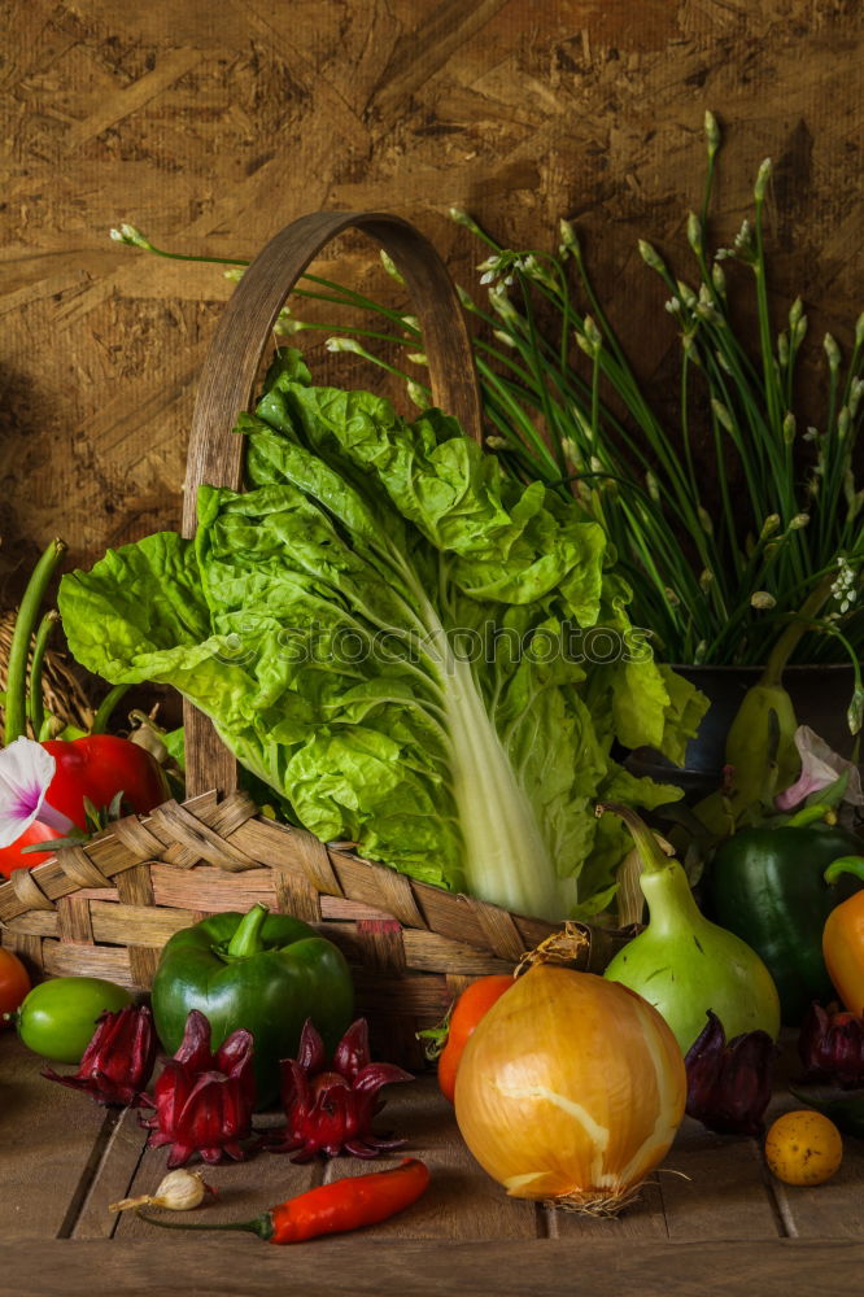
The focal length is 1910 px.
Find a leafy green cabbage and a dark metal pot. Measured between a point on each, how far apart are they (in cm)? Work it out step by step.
Leafy green cabbage: at (402, 646), depth ~ 80.5 cm
Dark metal pot: at (725, 701), depth ~ 97.8 cm
Offset across the image ~ 16.5 cm
Depth offset = 97.8 - 80.5 = 17.3 cm
Distance = sqrt(offset across the image**2 + depth offset**2) = sqrt(16.5**2 + 17.3**2) = 23.9 cm
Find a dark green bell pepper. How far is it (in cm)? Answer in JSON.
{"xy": [253, 987], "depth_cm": 73.4}
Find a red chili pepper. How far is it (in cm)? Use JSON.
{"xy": [332, 1206], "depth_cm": 66.9}
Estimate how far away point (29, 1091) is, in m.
0.78
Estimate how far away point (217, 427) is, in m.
0.79
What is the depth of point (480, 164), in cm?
107.9
